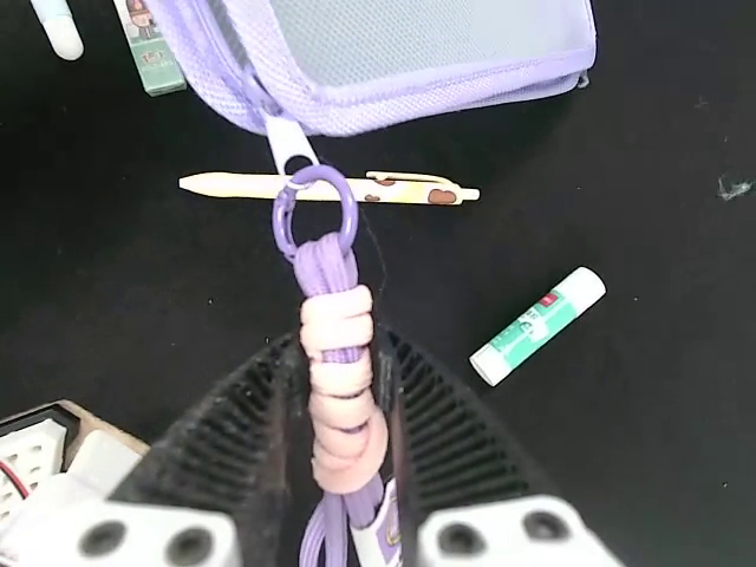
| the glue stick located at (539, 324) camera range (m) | 0.300 |
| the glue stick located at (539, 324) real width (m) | 0.021 |
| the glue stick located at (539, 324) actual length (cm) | 9.0 |
